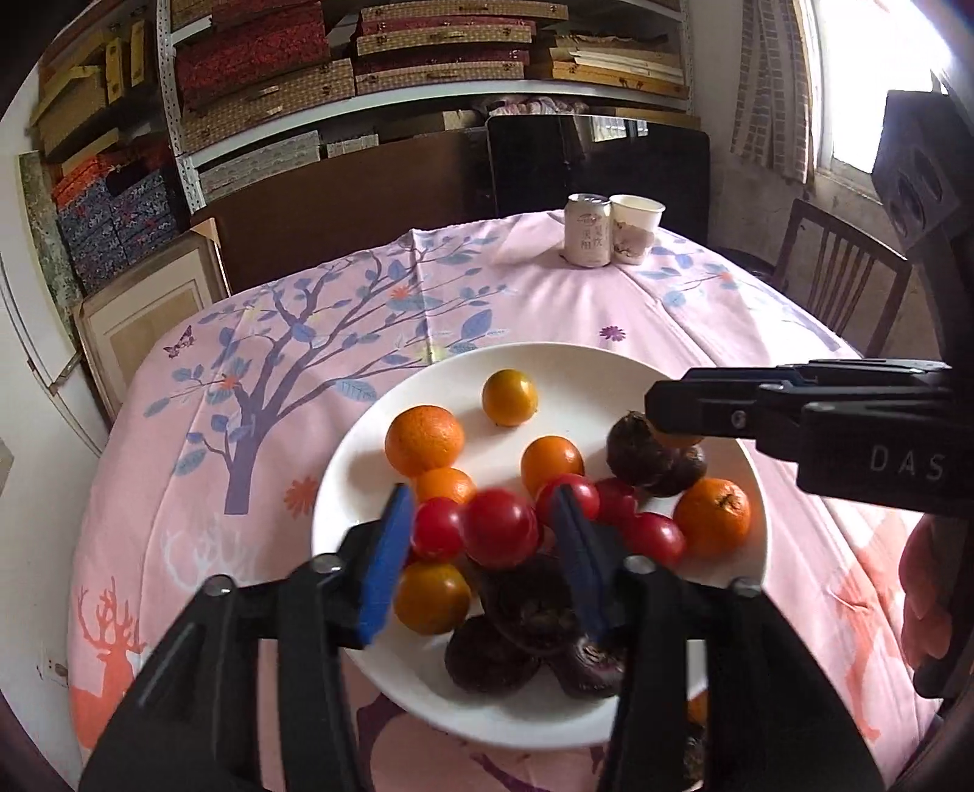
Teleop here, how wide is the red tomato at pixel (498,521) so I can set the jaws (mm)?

Roughly 29 millimetres.

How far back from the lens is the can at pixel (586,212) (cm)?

It's 40.8 centimetres away.

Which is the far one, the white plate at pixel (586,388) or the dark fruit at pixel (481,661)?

The white plate is the more distant one.

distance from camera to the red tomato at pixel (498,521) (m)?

It's about 0.133 metres away.

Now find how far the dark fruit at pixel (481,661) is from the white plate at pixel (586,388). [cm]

19.7 centimetres or so.

